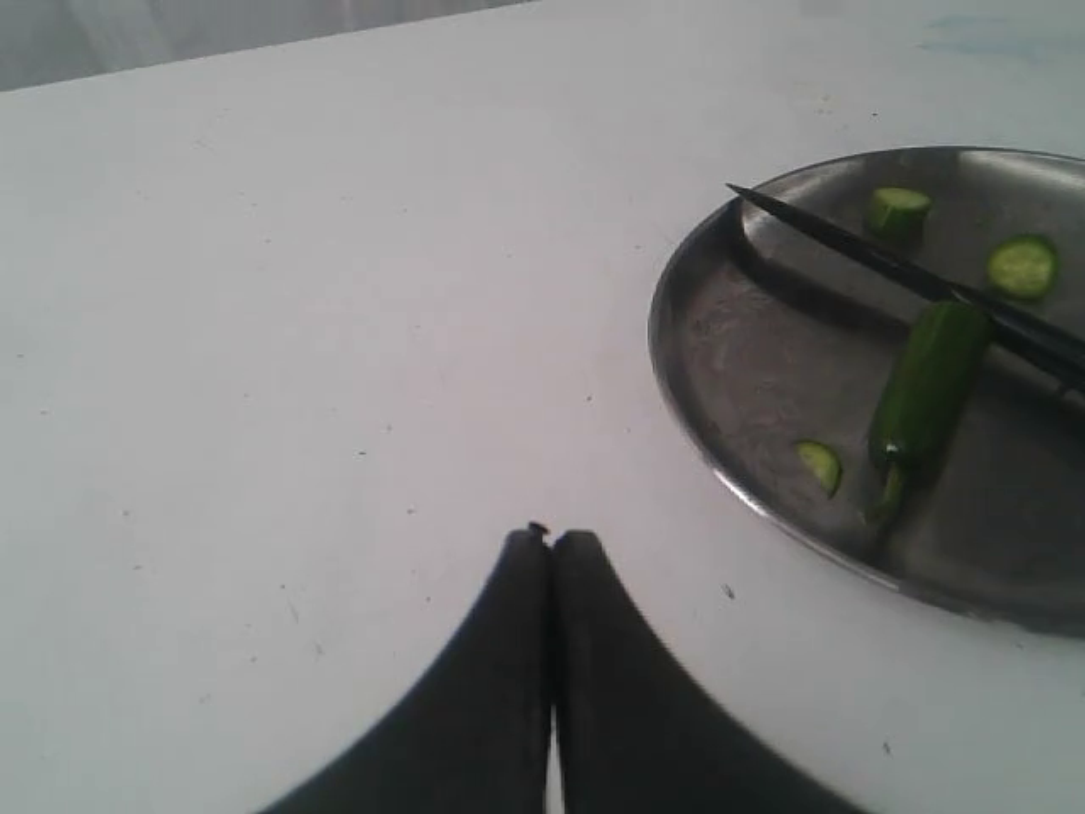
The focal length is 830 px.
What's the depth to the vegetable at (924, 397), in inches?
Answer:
Approx. 11.2 in.
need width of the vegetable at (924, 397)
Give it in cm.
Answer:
Approx. 2.9 cm.
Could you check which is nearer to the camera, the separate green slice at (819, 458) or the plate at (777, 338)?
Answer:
The separate green slice.
